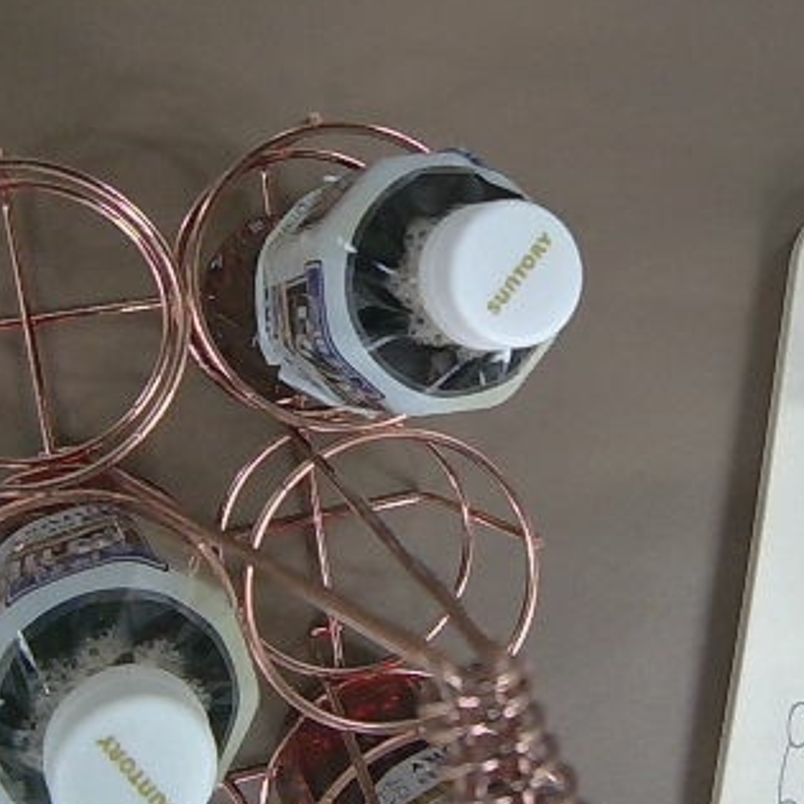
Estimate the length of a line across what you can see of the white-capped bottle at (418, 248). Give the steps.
Physical span ≈ 6.0 cm
Edges: (418, 156), (418, 414)
Span in pixels = 414 − 156 = 258 px
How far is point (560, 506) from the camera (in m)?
0.474
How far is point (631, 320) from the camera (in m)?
0.483
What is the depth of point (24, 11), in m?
0.412
